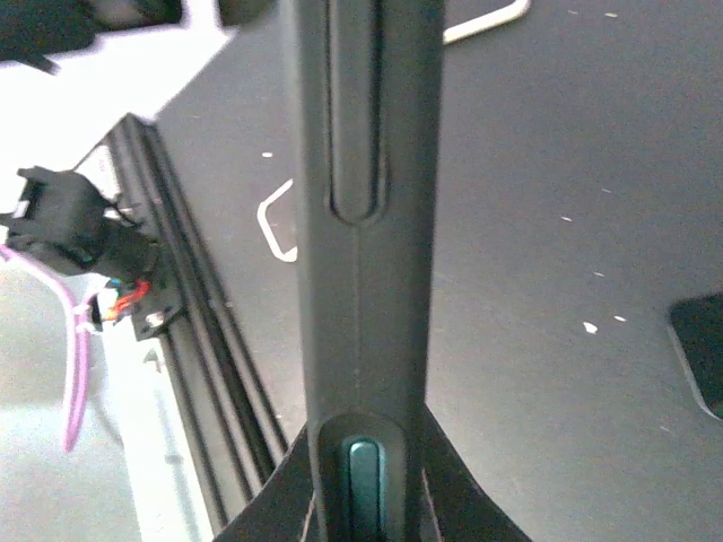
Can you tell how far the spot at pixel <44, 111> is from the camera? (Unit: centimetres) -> 63.8
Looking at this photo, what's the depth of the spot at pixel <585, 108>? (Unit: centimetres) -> 33.5
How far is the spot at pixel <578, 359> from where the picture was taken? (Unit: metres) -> 0.277
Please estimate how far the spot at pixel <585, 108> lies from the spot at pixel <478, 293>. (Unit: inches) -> 6.5
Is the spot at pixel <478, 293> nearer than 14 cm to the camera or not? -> No
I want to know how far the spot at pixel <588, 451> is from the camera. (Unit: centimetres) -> 25.8
